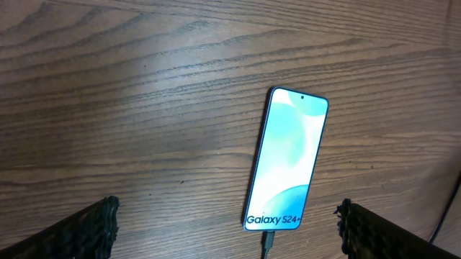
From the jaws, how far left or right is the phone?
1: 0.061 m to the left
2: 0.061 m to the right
2

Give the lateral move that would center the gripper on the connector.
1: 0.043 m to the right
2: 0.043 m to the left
1

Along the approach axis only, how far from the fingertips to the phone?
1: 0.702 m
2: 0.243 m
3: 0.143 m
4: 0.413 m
3

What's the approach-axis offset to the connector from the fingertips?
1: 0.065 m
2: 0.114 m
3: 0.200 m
2

